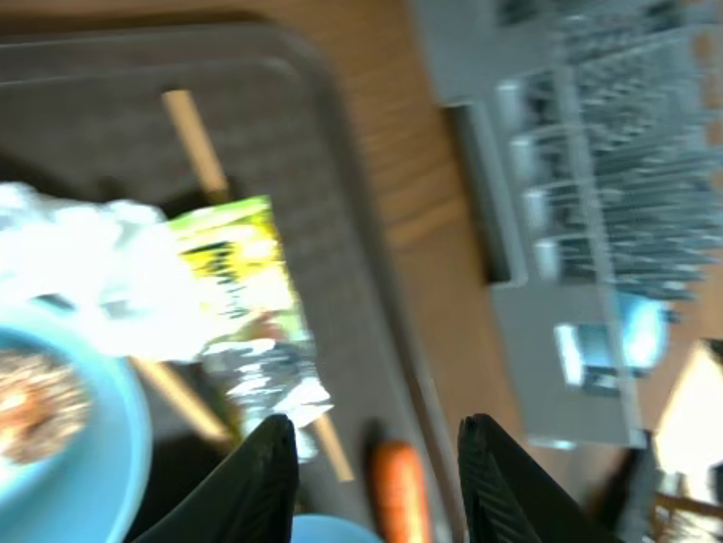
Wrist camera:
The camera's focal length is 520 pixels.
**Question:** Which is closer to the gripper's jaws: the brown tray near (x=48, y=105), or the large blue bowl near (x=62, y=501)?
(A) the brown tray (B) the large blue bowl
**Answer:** B

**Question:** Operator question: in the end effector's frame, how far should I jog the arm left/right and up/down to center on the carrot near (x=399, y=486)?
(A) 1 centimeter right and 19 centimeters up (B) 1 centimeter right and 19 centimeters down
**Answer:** B

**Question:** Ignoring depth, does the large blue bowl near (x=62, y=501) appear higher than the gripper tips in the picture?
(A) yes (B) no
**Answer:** B

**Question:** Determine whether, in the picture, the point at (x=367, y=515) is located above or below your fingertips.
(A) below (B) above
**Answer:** A

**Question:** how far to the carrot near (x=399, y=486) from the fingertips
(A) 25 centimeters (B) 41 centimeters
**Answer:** A

